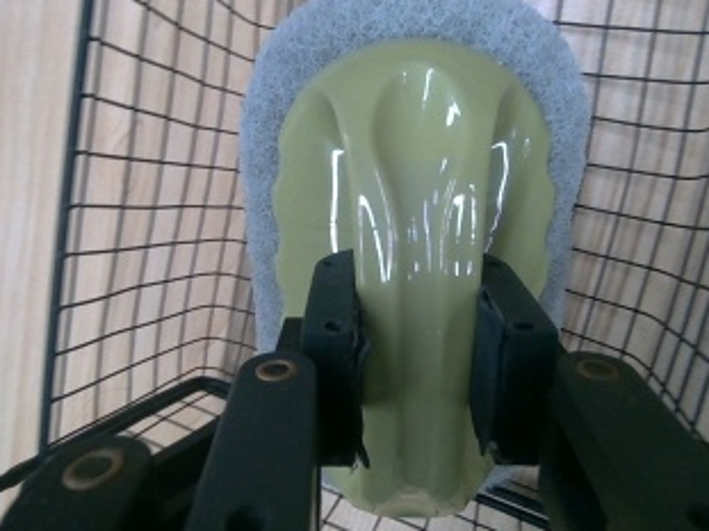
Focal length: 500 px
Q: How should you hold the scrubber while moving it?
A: Firmly by its handle, keeping it level.
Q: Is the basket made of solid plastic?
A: No, it's black wire mesh.
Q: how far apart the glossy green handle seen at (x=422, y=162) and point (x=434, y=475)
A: 56 millimeters
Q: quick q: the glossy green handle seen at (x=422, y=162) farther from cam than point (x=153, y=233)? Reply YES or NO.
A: NO
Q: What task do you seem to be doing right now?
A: I seem to be picking up a scrub brush from a wire basket, or placing it there.
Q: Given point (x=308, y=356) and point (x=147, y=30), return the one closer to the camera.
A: point (x=308, y=356)
